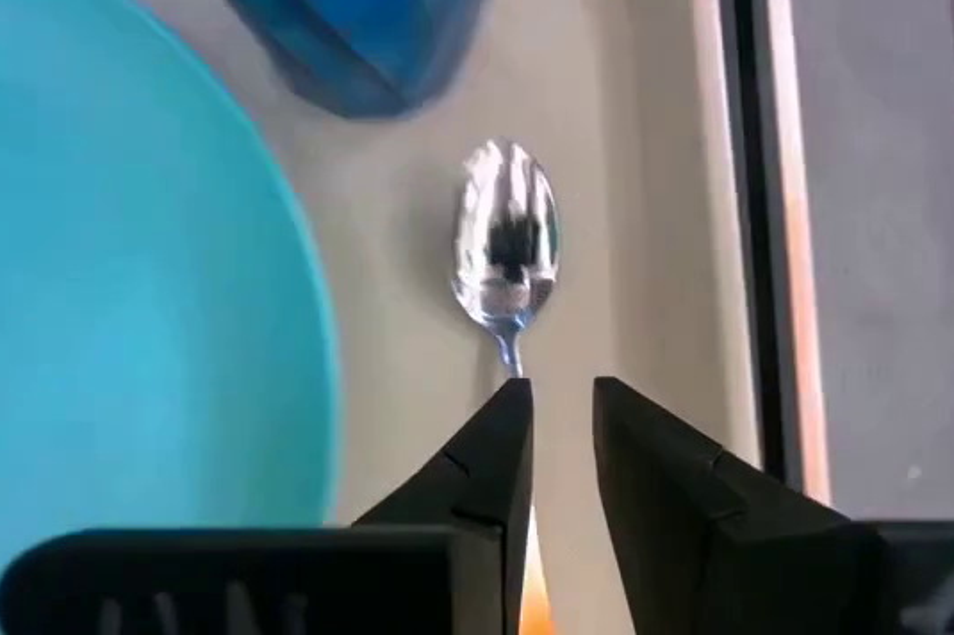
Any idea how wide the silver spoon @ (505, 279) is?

About 2.8 cm, judging by the image.

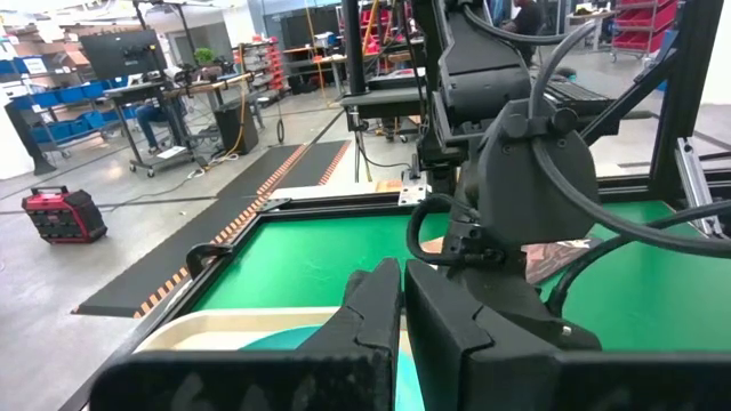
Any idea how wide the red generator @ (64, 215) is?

About 52.5 cm, judging by the image.

